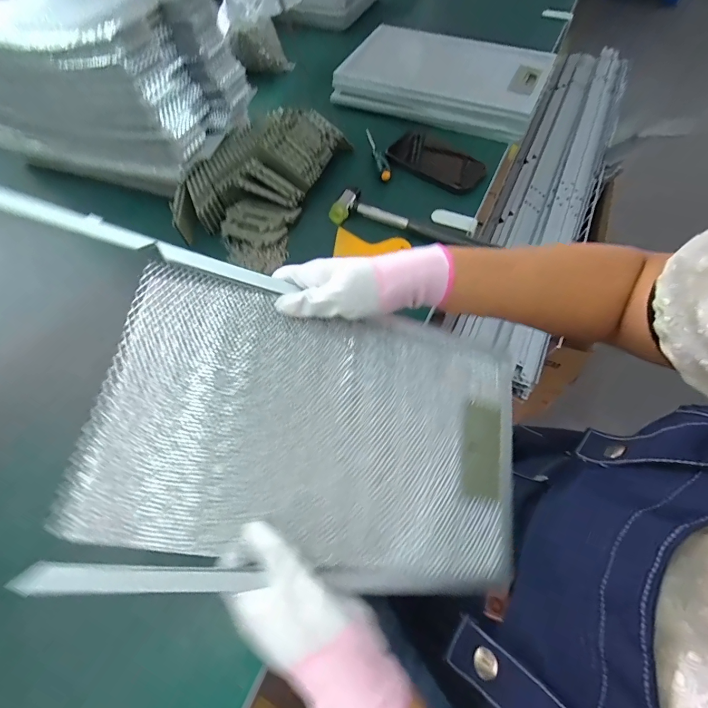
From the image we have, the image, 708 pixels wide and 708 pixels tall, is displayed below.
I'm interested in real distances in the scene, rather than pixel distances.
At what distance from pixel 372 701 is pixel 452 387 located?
0.230 meters

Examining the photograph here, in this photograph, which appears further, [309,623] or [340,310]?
[340,310]

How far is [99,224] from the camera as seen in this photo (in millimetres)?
305

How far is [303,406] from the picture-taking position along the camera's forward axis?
32.7cm

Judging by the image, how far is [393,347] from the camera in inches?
14.36

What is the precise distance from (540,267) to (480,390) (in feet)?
0.393

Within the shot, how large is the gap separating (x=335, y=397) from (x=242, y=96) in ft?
1.829

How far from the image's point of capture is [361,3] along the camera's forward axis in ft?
2.815

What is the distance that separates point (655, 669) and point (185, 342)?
335mm

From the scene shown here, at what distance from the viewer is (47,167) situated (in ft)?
2.100

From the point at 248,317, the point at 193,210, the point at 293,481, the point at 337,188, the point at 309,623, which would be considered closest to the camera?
the point at 309,623

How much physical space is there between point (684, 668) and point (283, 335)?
301mm

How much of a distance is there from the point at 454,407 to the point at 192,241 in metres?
0.408

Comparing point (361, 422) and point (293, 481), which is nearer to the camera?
point (293, 481)

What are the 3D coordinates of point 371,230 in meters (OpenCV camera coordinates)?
(0.025, -0.177, 0.576)

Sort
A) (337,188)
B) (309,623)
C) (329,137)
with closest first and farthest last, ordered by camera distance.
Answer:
(309,623)
(329,137)
(337,188)

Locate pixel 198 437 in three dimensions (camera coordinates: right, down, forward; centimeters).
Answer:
(-11.4, 6.2, 29.9)

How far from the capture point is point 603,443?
0.297 metres

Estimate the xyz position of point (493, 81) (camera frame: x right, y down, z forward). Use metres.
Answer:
(0.284, -0.554, 0.812)

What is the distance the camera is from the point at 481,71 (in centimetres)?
80.7

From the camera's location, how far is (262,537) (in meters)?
0.272

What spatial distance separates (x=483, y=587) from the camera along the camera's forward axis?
0.324m

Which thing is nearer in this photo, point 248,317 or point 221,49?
point 248,317
